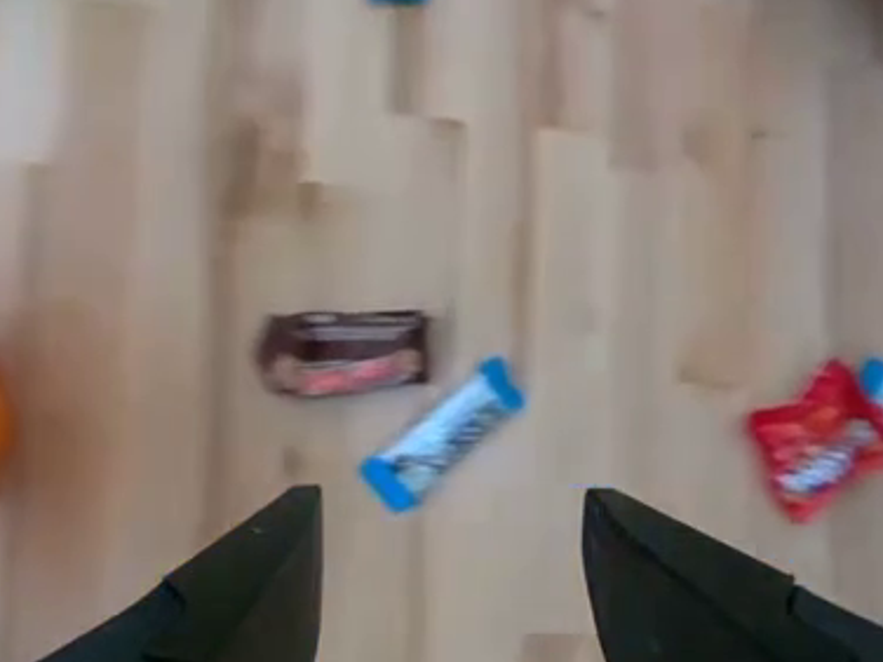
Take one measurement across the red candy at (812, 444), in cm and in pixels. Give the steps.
Actual span ~ 6.8 cm
Edge pixels: (769, 474), (872, 403)
Span in pixels = sqrt((872 - 769)**2 + (474 - 403)**2) = 125 px
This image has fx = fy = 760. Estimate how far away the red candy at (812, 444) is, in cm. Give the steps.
Distance = focal length * actual span / span in pixels = 760 * 6.8 / 125 = 41.3 cm
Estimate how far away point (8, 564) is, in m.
0.39
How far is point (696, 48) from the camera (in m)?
0.45
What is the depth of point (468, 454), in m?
0.42
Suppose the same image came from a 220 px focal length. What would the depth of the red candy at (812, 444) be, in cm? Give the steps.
Distance = focal length * actual span / span in pixels = 220 * 6.8 / 125 = 12.0 cm
